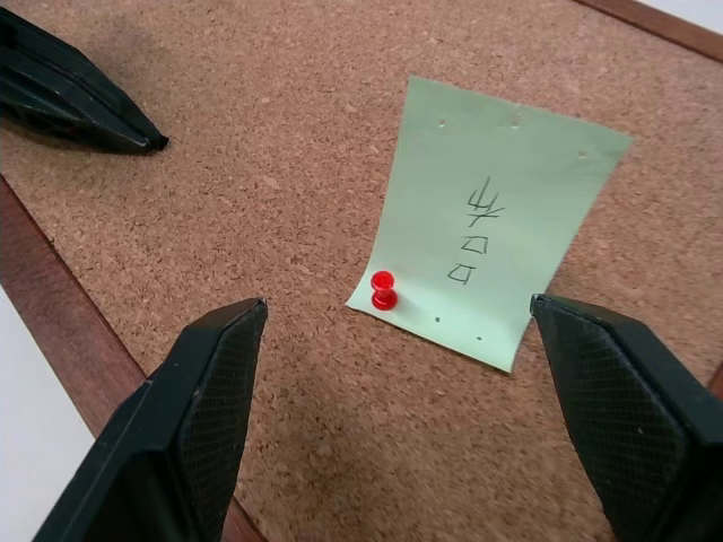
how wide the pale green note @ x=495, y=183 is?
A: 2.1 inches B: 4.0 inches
A

